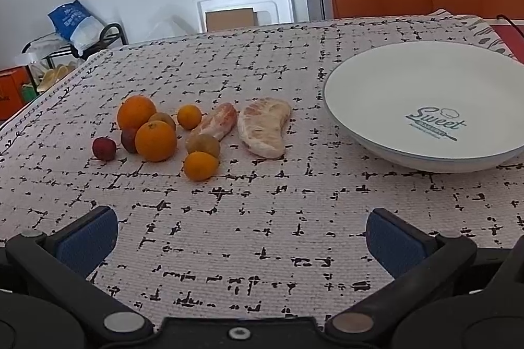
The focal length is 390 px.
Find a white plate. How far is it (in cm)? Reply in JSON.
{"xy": [427, 105], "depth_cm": 33.2}
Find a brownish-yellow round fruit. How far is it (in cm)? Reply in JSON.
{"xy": [198, 143], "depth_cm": 32.5}
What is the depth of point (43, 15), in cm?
210.8
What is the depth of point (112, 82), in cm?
54.6
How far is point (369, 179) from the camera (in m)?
0.274
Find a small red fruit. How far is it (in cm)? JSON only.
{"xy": [105, 147], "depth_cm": 35.9}
